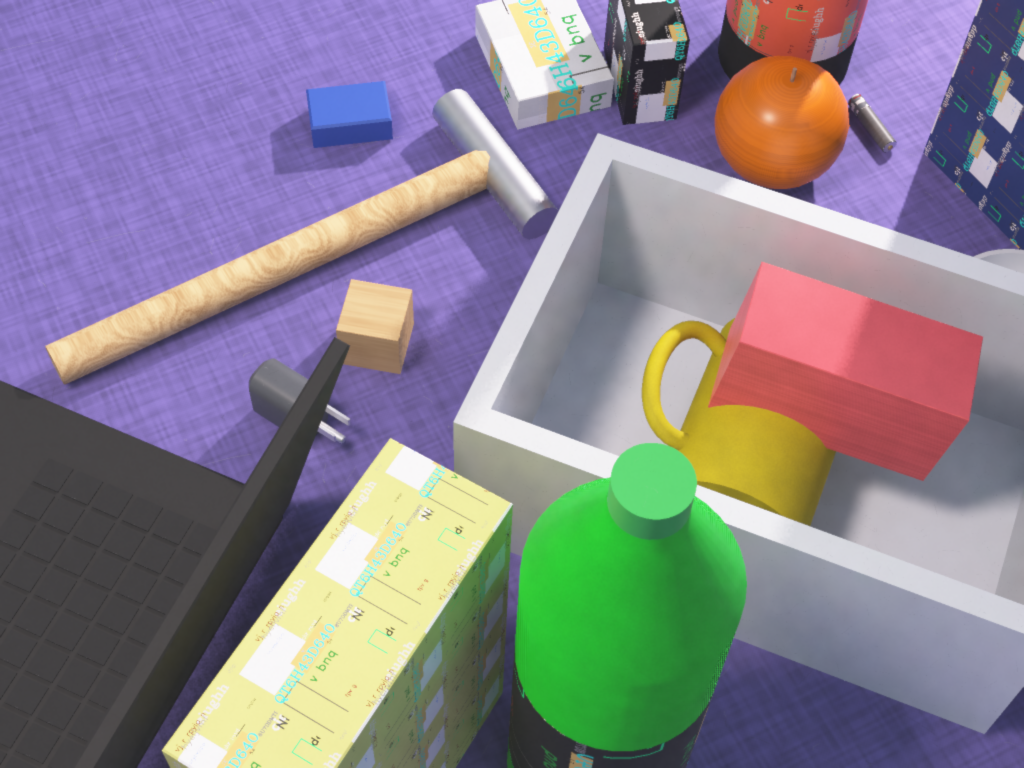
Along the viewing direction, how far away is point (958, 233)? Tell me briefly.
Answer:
It's 1003mm away.
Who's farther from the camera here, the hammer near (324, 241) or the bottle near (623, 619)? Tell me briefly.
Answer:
The farther one is the hammer.
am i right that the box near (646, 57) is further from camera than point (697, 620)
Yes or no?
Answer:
yes
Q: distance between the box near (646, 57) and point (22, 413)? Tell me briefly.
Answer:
Best guess: 429mm.
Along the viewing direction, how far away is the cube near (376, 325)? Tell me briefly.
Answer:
The camera is 913mm from the cube near (376, 325).
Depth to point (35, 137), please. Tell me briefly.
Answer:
It's roughly 1025mm from the lens.
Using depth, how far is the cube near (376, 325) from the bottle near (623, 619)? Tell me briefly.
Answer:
Somewhere around 370mm.
